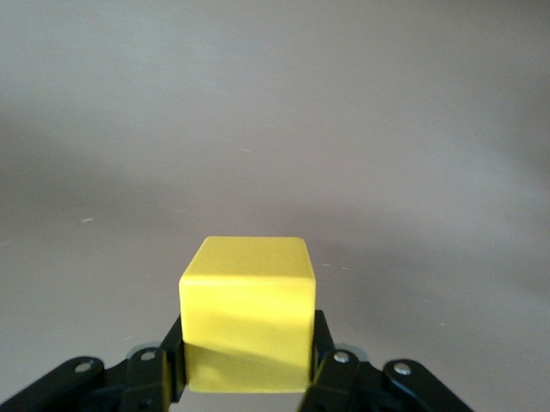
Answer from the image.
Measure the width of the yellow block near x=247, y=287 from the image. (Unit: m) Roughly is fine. About 0.05 metres, judging by the image.
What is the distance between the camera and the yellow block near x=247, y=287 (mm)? The camera is 120 millimetres from the yellow block near x=247, y=287.
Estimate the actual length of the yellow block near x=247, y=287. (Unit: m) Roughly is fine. I make the yellow block near x=247, y=287 about 0.07 metres.
